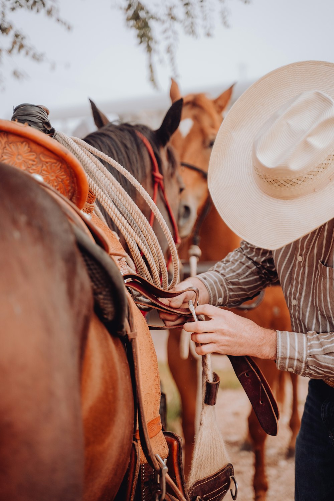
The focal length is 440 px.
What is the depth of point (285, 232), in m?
0.999
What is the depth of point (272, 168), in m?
0.978
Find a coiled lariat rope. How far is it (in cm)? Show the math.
Location: (127, 212)
Endpoints: (61, 132), (175, 284)
Span in pixels = sqrt((175 - 61)**2 + (284 - 132)**2) = 190 px
Actual span ~ 44.6 cm
Distance = focal length * actual span / span in pixels = 440 * 44.6 / 190 = 103.3 cm
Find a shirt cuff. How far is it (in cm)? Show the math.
Location: (291, 351)
Endpoints: (288, 331), (295, 373)
Span in pixels = sqrt((295 - 288)**2 + (373 - 331)**2) = 43 px
Actual span ~ 9.7 cm
Distance = focal length * actual span / span in pixels = 440 * 9.7 / 43 = 99.3 cm
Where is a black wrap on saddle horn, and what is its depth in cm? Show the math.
Location: (34, 117)
Endpoints: (14, 108), (55, 130)
Span in pixels = sqrt((55 - 14)**2 + (130 - 108)**2) = 47 px
Actual span ~ 9.6 cm
Distance = focal length * actual span / span in pixels = 440 * 9.6 / 47 = 89.9 cm
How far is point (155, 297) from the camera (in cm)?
95.9
